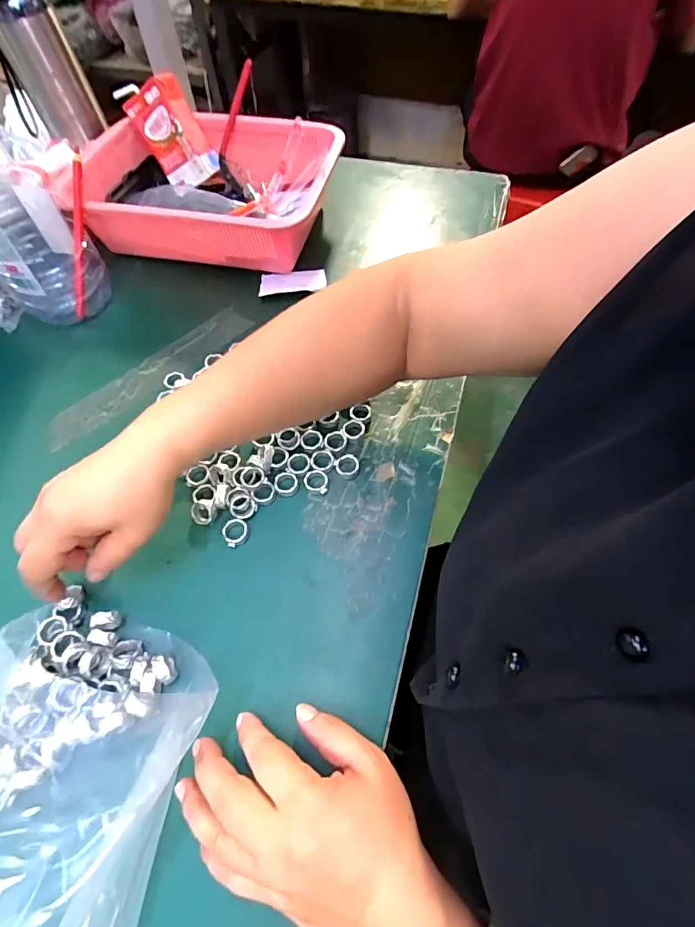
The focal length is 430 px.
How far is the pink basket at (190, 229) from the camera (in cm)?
53.9
